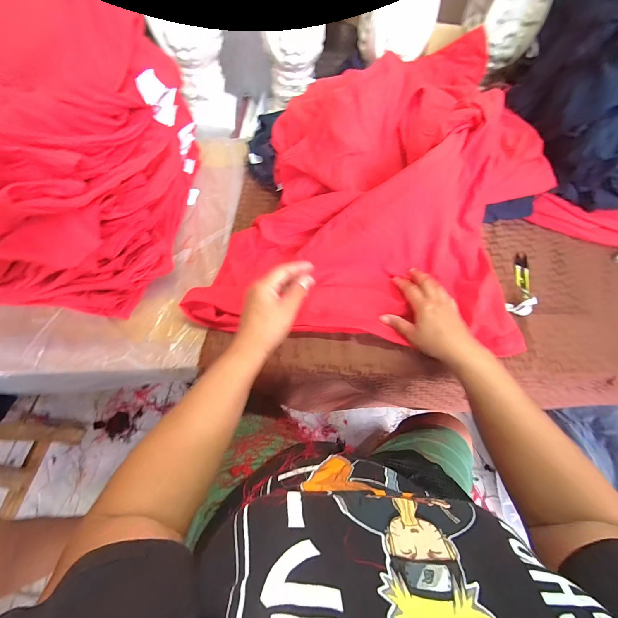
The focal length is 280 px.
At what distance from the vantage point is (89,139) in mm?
315

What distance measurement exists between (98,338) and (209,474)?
0.275 meters

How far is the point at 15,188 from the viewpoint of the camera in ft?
0.817

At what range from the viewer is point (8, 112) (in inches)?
11.68

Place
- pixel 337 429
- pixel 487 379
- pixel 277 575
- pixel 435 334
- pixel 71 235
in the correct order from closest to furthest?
1. pixel 277 575
2. pixel 71 235
3. pixel 487 379
4. pixel 435 334
5. pixel 337 429

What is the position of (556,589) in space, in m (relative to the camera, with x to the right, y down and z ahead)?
(0.147, 0.166, 0.168)

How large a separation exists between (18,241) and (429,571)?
1.458 ft

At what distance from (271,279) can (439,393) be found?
1.205 ft

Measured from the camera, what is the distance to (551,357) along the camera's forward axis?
42.1 centimetres

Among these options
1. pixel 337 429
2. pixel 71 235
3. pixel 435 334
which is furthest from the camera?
pixel 337 429

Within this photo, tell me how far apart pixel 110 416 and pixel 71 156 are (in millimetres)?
951

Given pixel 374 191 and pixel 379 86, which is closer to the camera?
pixel 374 191

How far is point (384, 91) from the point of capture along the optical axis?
435 millimetres

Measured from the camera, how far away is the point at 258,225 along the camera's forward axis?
449mm

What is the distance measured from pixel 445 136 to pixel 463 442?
0.537m

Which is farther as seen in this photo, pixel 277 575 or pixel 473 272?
pixel 473 272

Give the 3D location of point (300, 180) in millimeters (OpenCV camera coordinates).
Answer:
(-14, -196, 433)

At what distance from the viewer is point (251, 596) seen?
0.152m

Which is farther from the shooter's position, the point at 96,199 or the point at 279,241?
the point at 279,241

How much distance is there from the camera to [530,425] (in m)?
0.293

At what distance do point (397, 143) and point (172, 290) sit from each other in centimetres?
42.9

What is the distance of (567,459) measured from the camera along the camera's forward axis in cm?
26.9

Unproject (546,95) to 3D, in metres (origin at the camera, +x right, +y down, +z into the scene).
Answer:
(0.382, -0.343, 0.456)
